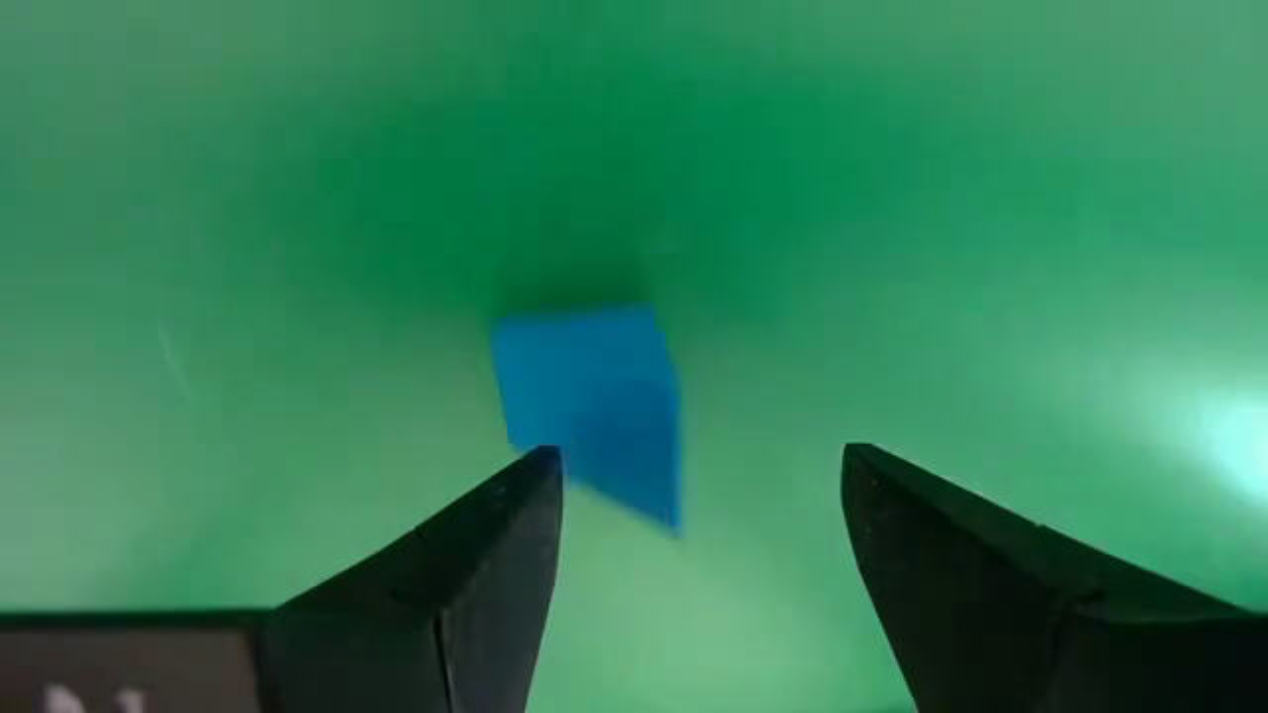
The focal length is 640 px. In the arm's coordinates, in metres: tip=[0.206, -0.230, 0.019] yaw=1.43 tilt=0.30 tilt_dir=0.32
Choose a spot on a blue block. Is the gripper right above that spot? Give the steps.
Blue block: pixel (591, 403)
Where the gripper would land: (673, 389)
Gap right in the picture ≈ -0.018 m
Gap up in the picture ≈ 0.010 m, after correcting for the viewing angle (in raw pixels, the point is below the landing spot)
Picture right, in the arm's axes = (cos(yaw), sin(yaw)) = (cos(1.43), sin(1.43)) = (0.140, 0.990)
Picture up, in the arm's axes = (-sin(yaw), cos(yaw)) = (-0.990, 0.140)
Move = gap right * picture right + gap up * picture up = -0.018 * (0.140, 0.990) + 0.010 * (-0.990, 0.140) = (-0.012, -0.016) m
New position = tip + move = (0.206, -0.230) + (-0.012, -0.016) = (0.194, -0.246) m
Length of the move = sqrt((-0.012)^2 + (-0.016)^2) = 0.02000 m
Lined up (within 0.02 m)? 0.02000 >= 0.02, so no
